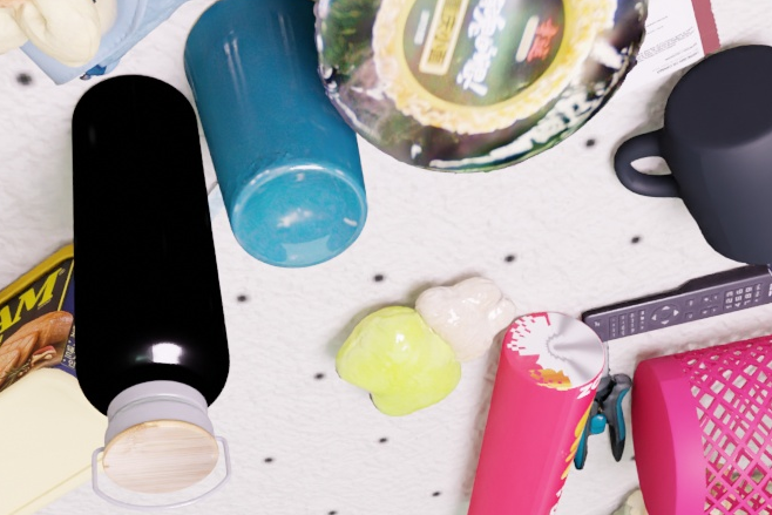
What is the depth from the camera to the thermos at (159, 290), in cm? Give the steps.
Edges: (148, 76), (154, 507)
Real size across the line of sight ≈ 18.6 cm
Apparent size = √((154 − 148)² + (507 − 76)²) = 431 px
Focal length ≈ 1080 px
Distance from the camera = focal length × real size / apparent size = 1080 × 18.6 / 431 = 46.6 cm
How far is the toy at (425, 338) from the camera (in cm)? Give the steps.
Edges: (488, 278), (376, 408)
Real size across the line of sight ≈ 10.8 cm
Apparent size = √((488 − 376)² + (408 − 278)²) = 172 px
Distance from the camera = focal length × real size / apparent size = 1080 × 10.8 / 172 = 67.8 cm
